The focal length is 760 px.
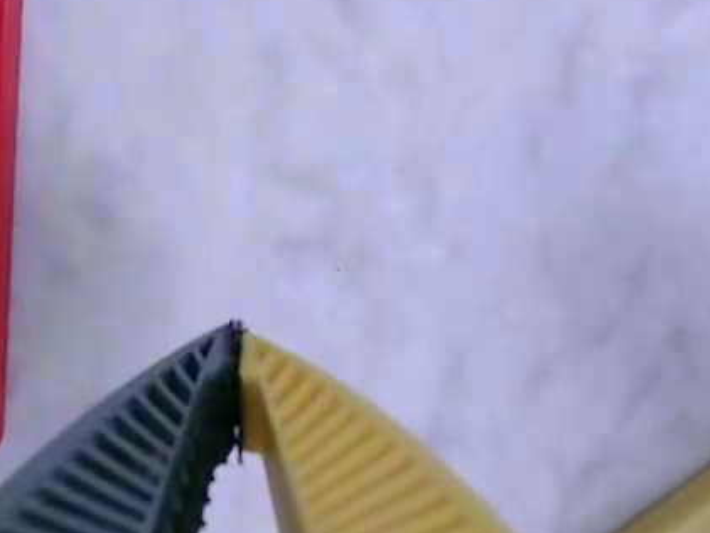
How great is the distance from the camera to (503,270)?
156 millimetres

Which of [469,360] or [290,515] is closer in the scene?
[290,515]

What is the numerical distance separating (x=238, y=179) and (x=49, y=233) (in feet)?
0.130

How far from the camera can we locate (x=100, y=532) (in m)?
0.084

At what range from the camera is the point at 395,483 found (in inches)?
3.78

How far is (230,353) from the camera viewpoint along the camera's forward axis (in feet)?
0.388

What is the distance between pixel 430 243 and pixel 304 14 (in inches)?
2.07

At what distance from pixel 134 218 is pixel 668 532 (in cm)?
12.0

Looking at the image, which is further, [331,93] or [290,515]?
[331,93]

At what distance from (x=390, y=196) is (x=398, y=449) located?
65mm

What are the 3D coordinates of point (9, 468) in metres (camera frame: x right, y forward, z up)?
(-0.070, 0.152, -0.041)

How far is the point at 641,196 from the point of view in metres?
0.157

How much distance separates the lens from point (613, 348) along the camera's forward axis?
0.159 meters

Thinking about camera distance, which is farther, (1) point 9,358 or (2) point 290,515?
(1) point 9,358

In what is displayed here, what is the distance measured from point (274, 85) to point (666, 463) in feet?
0.356

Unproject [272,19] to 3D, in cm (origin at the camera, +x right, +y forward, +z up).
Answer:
(-1.6, 14.9, 5.0)

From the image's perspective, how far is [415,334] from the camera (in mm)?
156

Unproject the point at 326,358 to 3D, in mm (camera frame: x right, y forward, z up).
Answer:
(-6, 155, -18)

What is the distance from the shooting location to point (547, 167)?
6.12 inches

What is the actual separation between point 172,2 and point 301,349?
0.075 metres

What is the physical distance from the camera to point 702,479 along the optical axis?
0.160m
